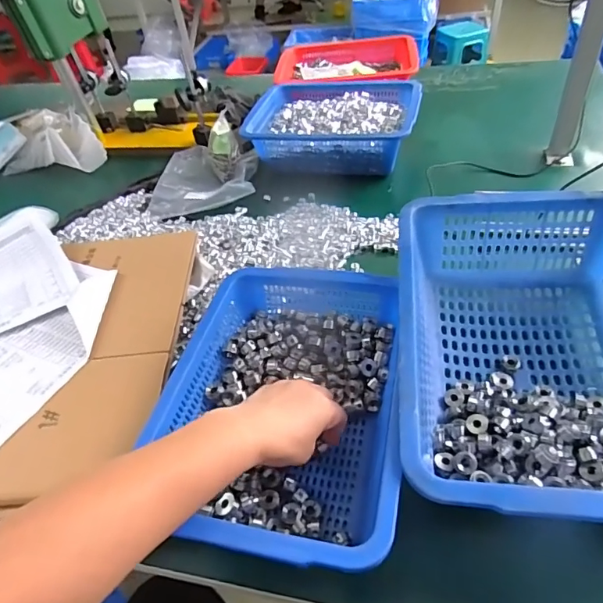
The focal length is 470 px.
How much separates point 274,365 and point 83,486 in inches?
10.01

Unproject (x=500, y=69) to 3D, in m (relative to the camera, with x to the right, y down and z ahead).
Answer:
(0.473, -0.552, 1.129)

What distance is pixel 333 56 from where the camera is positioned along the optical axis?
1.172 m

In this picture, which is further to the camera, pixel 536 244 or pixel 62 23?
pixel 62 23

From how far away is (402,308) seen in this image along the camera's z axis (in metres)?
0.467

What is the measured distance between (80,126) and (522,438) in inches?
39.93

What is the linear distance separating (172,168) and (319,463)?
26.58 inches

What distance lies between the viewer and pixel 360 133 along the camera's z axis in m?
0.827

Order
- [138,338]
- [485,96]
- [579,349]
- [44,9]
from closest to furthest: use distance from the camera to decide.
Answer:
1. [579,349]
2. [138,338]
3. [44,9]
4. [485,96]

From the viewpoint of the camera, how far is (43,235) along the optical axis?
2.306ft

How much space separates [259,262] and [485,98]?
2.378 ft

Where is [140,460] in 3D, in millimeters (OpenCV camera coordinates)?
(-113, 111, 332)

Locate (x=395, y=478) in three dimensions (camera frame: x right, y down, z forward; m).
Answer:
(0.073, 0.138, 0.369)

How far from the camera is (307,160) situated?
2.867ft

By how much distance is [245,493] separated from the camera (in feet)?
1.433

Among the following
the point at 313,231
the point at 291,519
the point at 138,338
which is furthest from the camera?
the point at 313,231

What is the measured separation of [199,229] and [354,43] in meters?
0.694

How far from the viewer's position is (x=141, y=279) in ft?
2.189

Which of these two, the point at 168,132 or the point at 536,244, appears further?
the point at 168,132

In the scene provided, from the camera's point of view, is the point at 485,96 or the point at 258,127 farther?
the point at 485,96

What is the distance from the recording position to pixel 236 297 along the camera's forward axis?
0.566 m

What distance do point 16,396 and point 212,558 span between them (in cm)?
27.6

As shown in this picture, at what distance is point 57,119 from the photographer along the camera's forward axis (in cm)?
109.3
